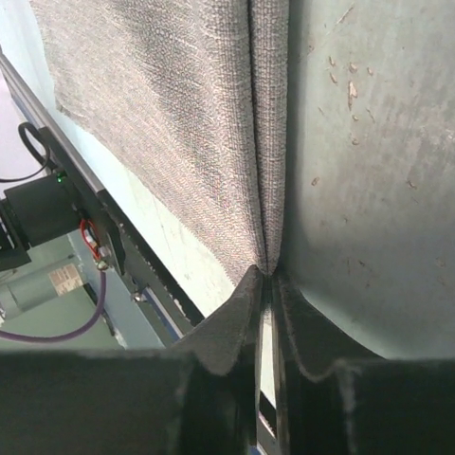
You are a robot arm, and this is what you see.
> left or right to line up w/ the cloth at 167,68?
left
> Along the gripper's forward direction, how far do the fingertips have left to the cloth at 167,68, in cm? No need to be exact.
5 cm
